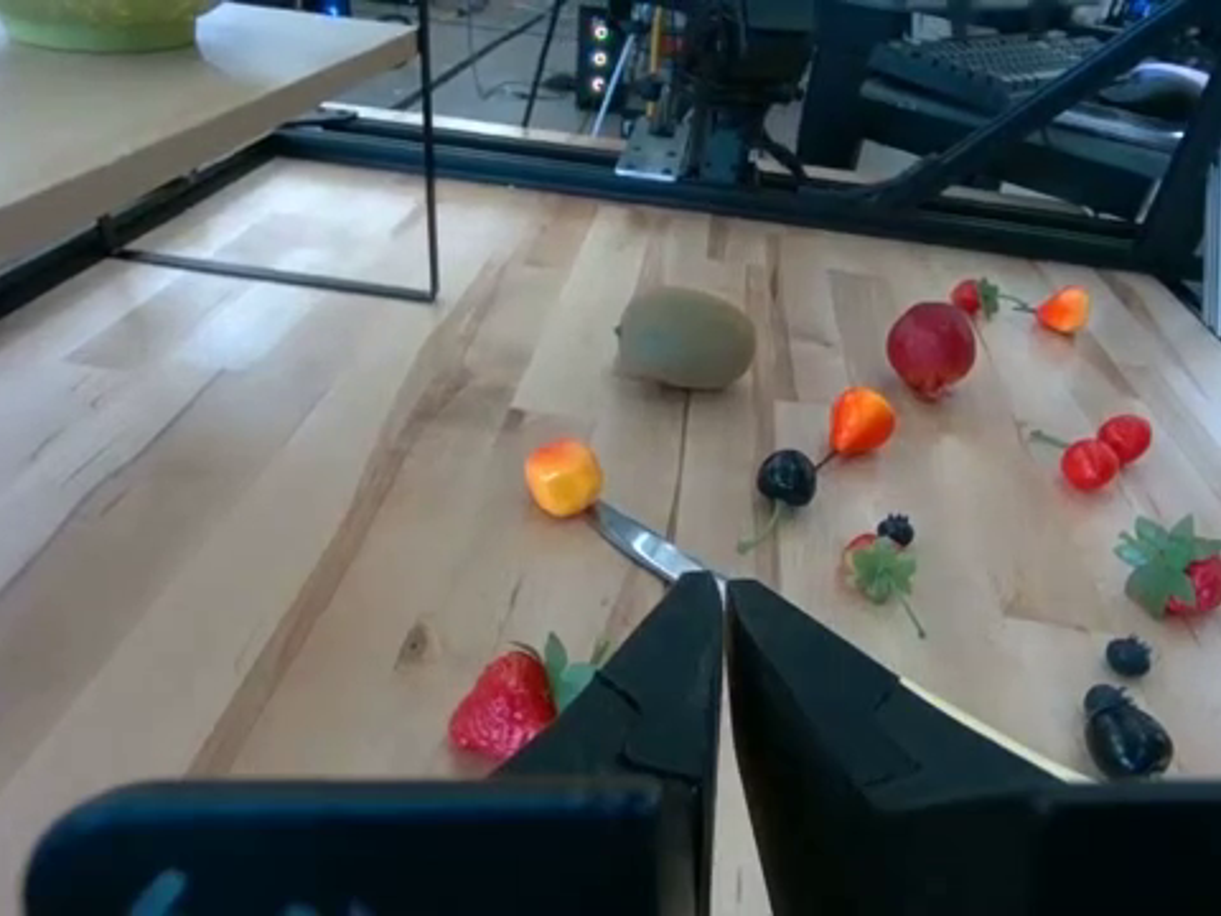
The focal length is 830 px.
Would a stick that only spans the distance from the camera to the strawberry located at (x=507, y=708) be long enough to touch the kiwi located at (x=682, y=329) from the camera? no
In image coordinates where y increases downward, which object has the smaller y value: the kiwi located at (x=682, y=329) or the strawberry located at (x=507, y=708)? the kiwi
Relative to the kiwi located at (x=682, y=329), does the strawberry located at (x=507, y=708) belong to the foreground or the background of the shot? the foreground
